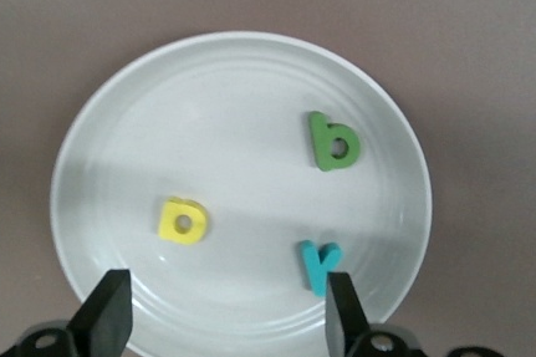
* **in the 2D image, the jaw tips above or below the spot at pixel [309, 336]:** Above
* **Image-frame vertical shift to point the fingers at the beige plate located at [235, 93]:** Up
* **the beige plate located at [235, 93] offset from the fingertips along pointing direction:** 4.0 in
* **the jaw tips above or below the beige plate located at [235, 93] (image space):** Below
